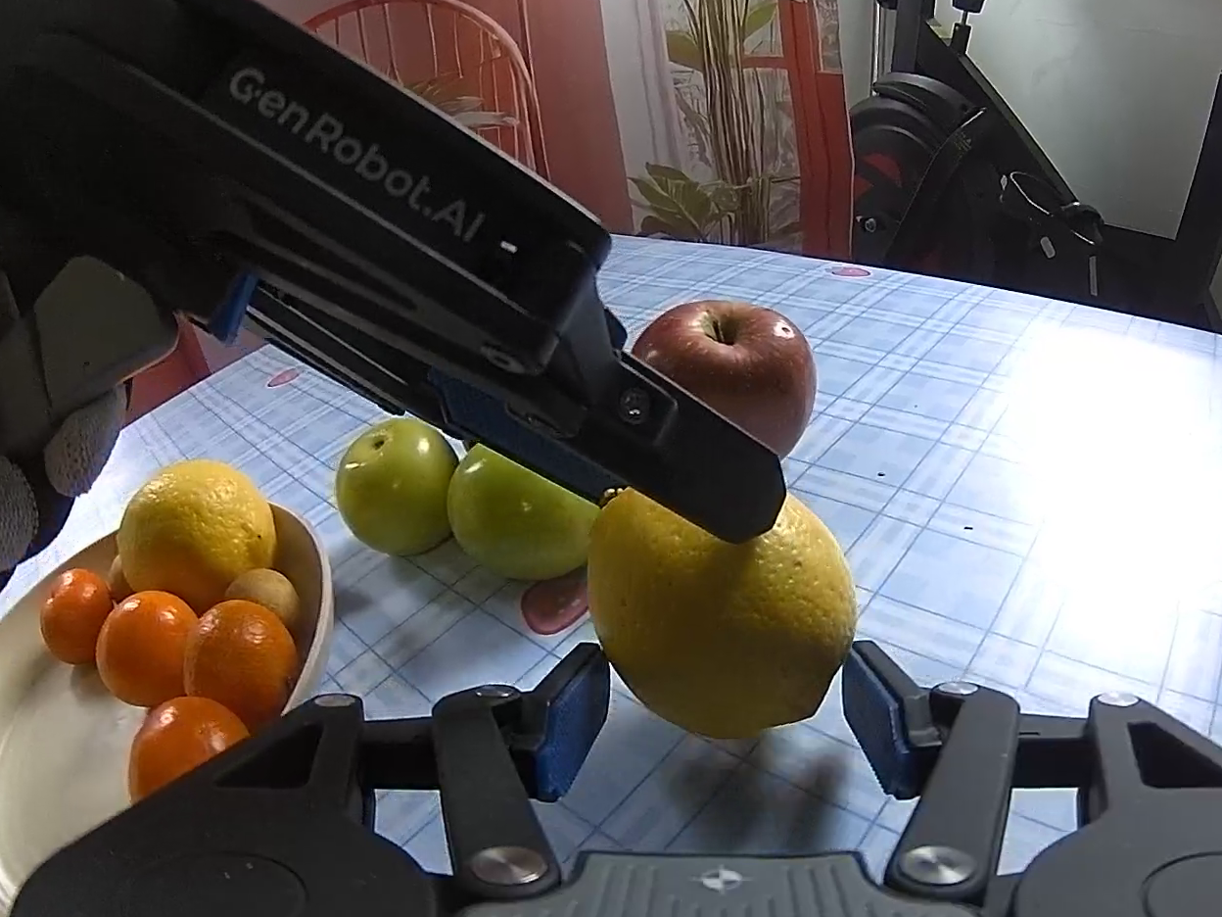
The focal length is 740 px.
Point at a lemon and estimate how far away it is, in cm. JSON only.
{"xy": [728, 640], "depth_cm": 12.2}
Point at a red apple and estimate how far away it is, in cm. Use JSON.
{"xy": [739, 357], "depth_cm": 23.2}
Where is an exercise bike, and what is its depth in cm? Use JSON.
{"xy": [958, 193], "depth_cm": 104.9}
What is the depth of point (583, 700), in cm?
11.4
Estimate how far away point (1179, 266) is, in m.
0.755
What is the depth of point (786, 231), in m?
1.130
